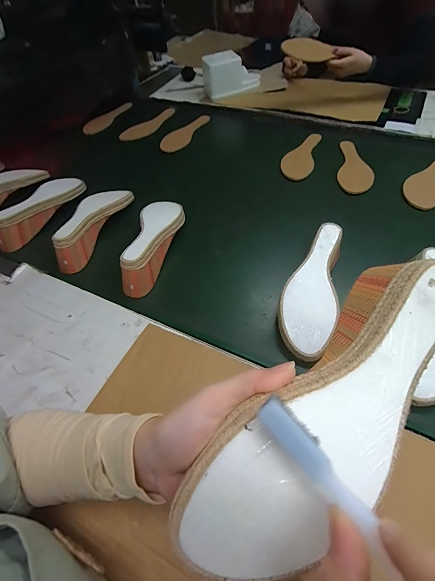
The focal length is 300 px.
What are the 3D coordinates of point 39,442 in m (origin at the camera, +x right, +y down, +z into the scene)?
(-0.150, 0.128, 0.249)

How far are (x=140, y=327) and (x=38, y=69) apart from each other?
0.838 meters

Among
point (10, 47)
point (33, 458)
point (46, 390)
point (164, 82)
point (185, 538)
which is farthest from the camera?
point (164, 82)

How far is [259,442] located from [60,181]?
0.800 meters

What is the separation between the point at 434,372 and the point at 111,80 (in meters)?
1.231

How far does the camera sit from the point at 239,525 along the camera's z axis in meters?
0.159

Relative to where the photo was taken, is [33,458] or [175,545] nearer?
[175,545]

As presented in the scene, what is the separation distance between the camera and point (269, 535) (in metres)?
0.157

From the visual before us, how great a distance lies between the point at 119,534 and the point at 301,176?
745 mm

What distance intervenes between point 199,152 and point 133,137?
0.225 m

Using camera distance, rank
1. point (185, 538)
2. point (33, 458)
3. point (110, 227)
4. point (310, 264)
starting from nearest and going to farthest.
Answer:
point (185, 538) < point (33, 458) < point (310, 264) < point (110, 227)

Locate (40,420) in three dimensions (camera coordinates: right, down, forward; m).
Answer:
(-0.162, 0.119, 0.269)

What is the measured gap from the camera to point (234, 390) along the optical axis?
0.181 metres

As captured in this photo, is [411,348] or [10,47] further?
[10,47]

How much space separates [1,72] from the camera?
742mm

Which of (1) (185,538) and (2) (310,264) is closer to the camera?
(1) (185,538)

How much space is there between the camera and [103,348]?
44.2cm

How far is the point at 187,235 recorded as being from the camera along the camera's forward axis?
0.650 meters

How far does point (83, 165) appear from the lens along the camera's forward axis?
3.142 ft

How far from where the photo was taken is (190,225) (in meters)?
0.659

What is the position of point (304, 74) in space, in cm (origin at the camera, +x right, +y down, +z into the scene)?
(30.2, -75.3, 103.2)

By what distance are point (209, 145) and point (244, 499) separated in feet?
2.981

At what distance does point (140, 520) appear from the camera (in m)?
0.310
